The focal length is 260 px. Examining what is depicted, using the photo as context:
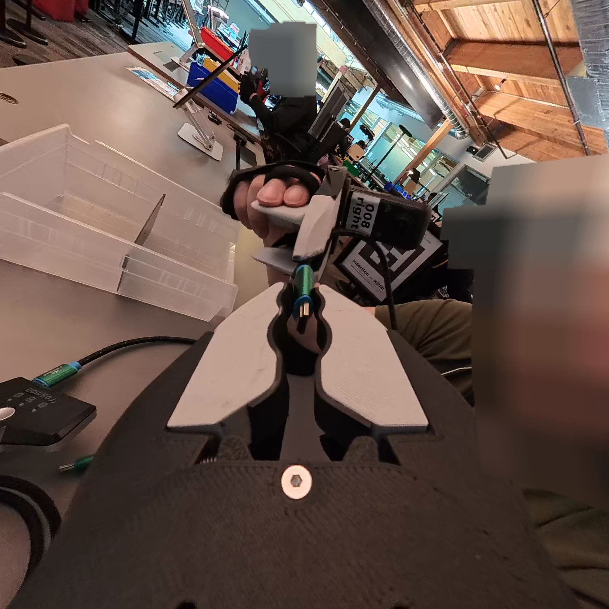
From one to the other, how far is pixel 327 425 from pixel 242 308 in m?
0.057

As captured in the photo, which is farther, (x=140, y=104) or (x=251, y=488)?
(x=140, y=104)

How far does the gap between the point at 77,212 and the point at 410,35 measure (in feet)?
20.624

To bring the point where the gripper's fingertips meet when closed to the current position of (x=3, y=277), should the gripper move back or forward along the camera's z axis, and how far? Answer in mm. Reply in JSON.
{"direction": "forward", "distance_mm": 145}

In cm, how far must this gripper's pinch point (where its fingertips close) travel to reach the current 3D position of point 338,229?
12.5

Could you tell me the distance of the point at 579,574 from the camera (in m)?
0.231

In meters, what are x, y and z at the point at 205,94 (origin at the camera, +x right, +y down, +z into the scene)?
(-0.597, -1.260, 1.535)

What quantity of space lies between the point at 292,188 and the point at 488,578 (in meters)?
0.196

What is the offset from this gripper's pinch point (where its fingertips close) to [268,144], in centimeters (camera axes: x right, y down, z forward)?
(-26.6, -118.2, 176.2)

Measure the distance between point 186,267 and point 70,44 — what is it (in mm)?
3994

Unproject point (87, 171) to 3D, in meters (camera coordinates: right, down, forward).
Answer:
(-0.347, -0.213, 0.409)

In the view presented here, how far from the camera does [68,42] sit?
8.287 ft

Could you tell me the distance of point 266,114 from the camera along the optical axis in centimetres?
183.3

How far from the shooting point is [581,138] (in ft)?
11.095

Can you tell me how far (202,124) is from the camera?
3.491ft

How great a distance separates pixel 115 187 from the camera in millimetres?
431

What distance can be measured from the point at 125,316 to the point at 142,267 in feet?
0.242

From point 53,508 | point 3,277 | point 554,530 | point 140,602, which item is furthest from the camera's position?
point 3,277

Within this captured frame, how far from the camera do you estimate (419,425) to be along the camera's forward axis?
0.064 m

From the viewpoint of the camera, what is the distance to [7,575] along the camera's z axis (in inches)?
6.83

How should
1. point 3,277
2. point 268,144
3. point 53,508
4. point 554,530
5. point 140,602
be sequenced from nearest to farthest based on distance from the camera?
point 140,602
point 53,508
point 554,530
point 3,277
point 268,144

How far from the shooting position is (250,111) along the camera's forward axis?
217.7cm

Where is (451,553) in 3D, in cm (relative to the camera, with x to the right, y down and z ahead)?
(2.4, 4.0, 4.1)

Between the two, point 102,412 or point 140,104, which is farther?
point 140,104

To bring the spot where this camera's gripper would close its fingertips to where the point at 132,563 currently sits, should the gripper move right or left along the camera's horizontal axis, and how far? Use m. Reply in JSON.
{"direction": "left", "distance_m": 0.027}

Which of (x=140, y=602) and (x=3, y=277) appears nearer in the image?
(x=140, y=602)

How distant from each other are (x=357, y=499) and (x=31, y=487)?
274mm
